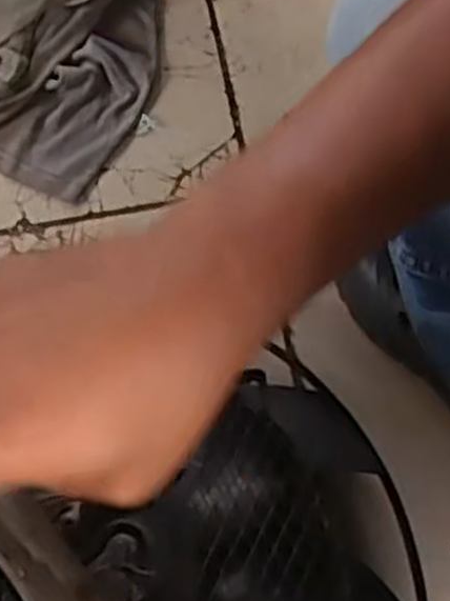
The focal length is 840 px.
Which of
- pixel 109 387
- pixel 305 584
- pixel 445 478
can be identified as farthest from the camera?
pixel 445 478

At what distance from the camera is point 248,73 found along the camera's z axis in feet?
2.547

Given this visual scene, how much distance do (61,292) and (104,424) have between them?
4.3 centimetres

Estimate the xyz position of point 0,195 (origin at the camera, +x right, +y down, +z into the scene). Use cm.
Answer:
(-20.1, -9.4, 73.6)

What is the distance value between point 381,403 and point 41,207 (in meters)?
0.336

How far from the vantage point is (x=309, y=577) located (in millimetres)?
568

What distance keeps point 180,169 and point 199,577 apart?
1.153 ft

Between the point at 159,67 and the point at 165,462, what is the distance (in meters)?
0.557

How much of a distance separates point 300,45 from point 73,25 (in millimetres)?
215

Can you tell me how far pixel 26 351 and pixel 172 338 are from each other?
0.045 metres

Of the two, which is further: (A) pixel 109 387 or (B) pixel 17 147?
(B) pixel 17 147

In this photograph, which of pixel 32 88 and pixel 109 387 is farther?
pixel 32 88

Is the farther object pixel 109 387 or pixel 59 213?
pixel 59 213

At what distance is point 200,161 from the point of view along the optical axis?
0.752 m

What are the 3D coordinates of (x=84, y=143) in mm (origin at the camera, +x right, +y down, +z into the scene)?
(-128, -142, 746)

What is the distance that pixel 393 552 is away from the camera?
714 mm

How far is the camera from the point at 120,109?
755 mm

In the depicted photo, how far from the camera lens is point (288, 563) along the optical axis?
566 mm

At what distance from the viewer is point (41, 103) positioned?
0.748 m

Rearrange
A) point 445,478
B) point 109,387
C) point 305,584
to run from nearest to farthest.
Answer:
point 109,387, point 305,584, point 445,478

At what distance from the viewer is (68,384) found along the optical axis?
0.257m

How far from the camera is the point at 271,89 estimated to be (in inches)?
30.24

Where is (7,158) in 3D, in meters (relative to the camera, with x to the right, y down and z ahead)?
(-0.197, -0.129, 0.745)
